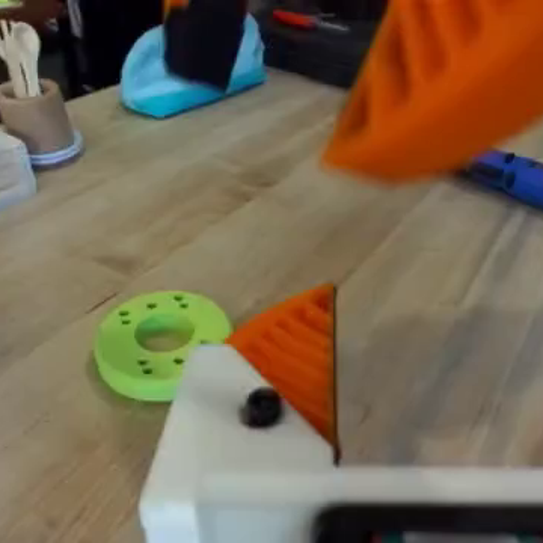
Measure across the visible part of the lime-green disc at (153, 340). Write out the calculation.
Actual span: about 8.6 cm
Edge pixels: (112, 388), (195, 294)
Apparent span = sqrt((195 - 112)^2 + (388 - 294)^2) = 125 px
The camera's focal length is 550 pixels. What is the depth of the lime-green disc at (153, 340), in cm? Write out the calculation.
Depth = focal length * actual span / apparent span = 550 * 8.6 / 125 = 37.8 cm
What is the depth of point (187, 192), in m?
0.540
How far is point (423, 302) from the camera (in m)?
0.443
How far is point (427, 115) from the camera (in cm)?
8.0
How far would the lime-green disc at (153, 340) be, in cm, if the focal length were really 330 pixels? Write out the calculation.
Depth = focal length * actual span / apparent span = 330 * 8.6 / 125 = 22.7 cm
